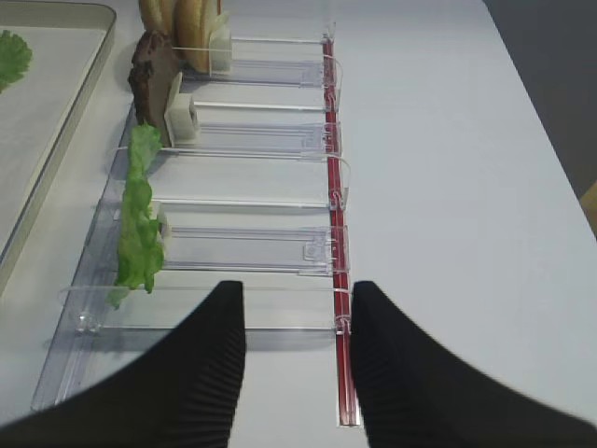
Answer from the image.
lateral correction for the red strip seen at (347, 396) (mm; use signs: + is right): 29
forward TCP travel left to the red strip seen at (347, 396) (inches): 4
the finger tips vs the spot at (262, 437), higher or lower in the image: higher
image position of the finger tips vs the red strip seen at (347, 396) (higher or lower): higher
